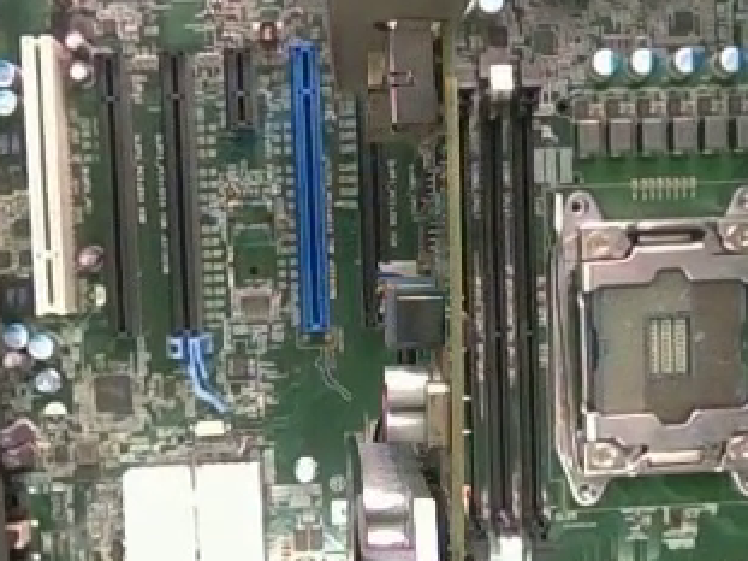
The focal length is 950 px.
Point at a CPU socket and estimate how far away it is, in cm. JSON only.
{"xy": [665, 306], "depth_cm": 31.0}
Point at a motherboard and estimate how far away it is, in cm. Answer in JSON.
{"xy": [205, 254], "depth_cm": 30.7}
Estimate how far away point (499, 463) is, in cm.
31.2
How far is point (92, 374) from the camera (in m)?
0.308
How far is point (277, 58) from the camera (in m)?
0.304
